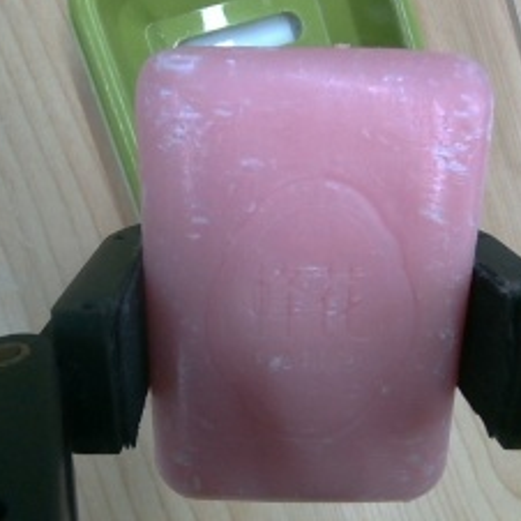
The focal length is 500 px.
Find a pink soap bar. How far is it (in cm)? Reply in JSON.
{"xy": [312, 148], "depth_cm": 6.3}
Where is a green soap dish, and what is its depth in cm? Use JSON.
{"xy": [146, 10], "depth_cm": 14.6}
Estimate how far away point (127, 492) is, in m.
0.166
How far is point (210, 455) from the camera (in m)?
0.077
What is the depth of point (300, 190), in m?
0.065
